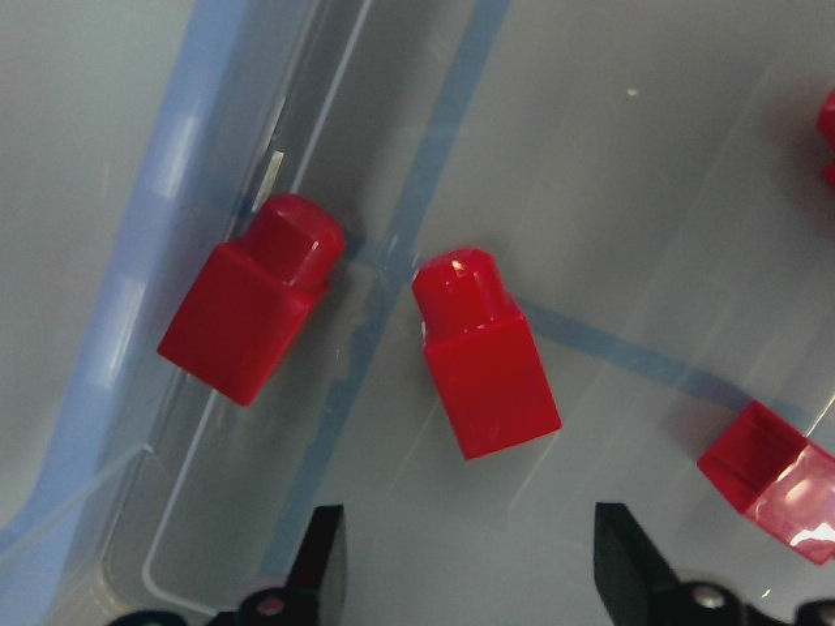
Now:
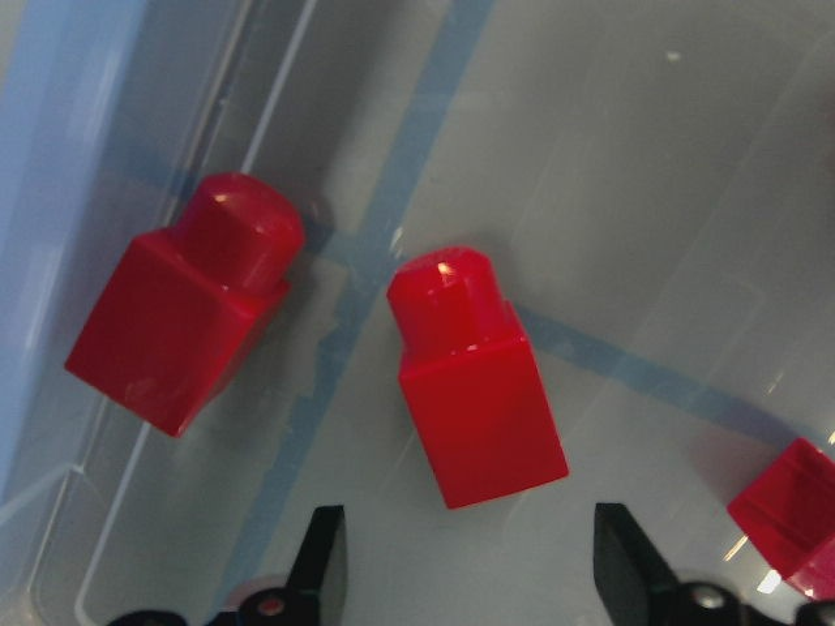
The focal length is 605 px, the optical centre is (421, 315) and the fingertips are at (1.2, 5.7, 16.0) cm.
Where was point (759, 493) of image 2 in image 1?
[723, 449]
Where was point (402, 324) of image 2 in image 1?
[424, 309]
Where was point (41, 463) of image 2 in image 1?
[122, 442]
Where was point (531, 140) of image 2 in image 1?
[524, 160]
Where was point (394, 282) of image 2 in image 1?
[417, 276]
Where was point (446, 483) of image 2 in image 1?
[464, 437]
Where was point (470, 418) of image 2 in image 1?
[481, 383]
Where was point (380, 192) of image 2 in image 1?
[402, 207]
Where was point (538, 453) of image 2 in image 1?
[536, 409]
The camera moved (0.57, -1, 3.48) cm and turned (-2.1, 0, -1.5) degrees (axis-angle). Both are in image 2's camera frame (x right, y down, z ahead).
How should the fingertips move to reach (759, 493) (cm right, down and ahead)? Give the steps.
In image 1: (723, 449)
Lens distortion: small
Corrected for the turn = (723, 449) rotated by (2.1, 0, 1.5) degrees = (717, 434)
Disparity in y = 434 - 493 = -59 px
Pixels from centre = 434 - 315 = 119 px
Depth = (focal length * move down - pixels from centre * move ahead) / disparity = (605 * (-1) - 119 * 3.48) / (-59) = (-605 - 414.12) / (-59) = -1019.12 / (-59) = 17.3 cm
Right of the camera = (x - centre x) * depth / focal length = (759 - 421) * 17.3 / 605 = 9.7 cm
Down from the camera = (y - centre y) * depth / focal length = (493 - 315) * 17.3 / 605 = 5.1 cm
Offset = (right, down, depth) - fingertips = (9.7, 5.1, 17.3) - (1.2, 5.7, 16.0) = (8.5, -0.6, 1.3) cm
Between the fingers? no
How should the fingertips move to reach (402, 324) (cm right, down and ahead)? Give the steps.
In image 1: (424, 309)
Lens distortion: small
Corrected for the turn = (424, 309) rotated by (2.1, 0, 1.5) degrees = (424, 287)
Disparity in y = 287 - 324 = -37 px
Pixels from centre = 287 - 315 = -28 px
Depth = (focal length * move down - pixels from centre * move ahead) / disparity = (605 * (-1) - (-28) * 3.48) / (-37) = (-605 - (-97.44)) / (-37) = -507.56 / (-37) = 13.7 cm
Right of the camera = (x - centre x) * depth / focal length = (402 - 421) * 13.7 / 605 = -0.4 cm
Down from the camera = (y - centre y) * depth / focal length = (324 - 315) * 13.7 / 605 = 0.2 cm
Offset = (right, down, depth) - fingertips = (-0.4, 0.2, 13.7) - (1.2, 5.7, 16.0) = (-1.6, -5.5, -2.3) cm
Between the fingers? no
